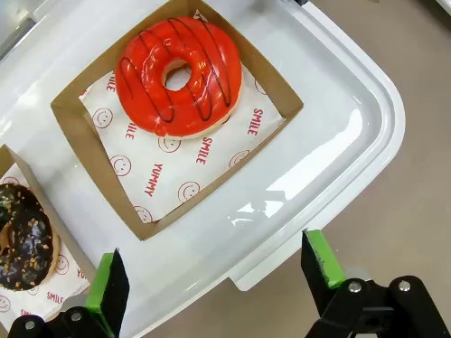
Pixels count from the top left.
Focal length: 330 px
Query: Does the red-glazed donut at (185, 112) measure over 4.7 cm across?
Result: Yes.
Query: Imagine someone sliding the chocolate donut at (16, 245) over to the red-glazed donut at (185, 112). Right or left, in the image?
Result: Right.
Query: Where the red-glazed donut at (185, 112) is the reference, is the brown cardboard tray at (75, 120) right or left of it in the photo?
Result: Left.
